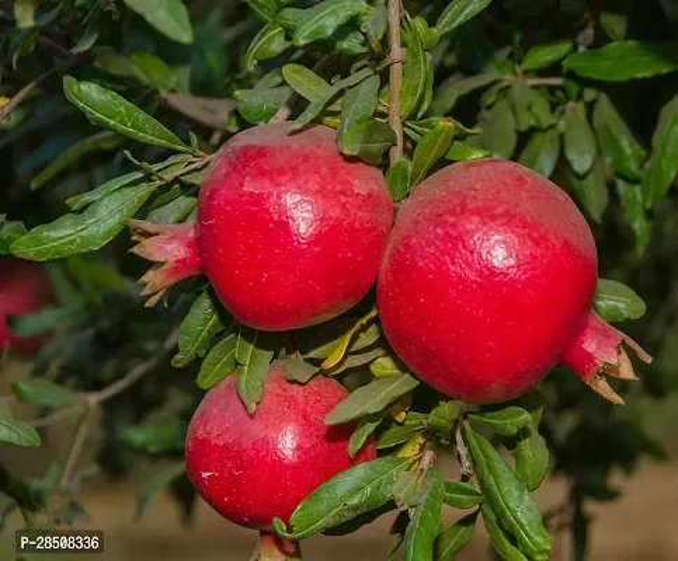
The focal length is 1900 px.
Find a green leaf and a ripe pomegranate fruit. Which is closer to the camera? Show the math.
Green leaf: pixel (83, 227), depth ≈ 69.2 cm
Ripe pomegranate fruit: pixel (496, 285), depth ≈ 62.8 cm
Comparison: 62.8 < 69.2
Closer: ripe pomegranate fruit
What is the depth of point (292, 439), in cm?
68.5
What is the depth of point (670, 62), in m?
0.859
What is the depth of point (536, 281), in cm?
63.1
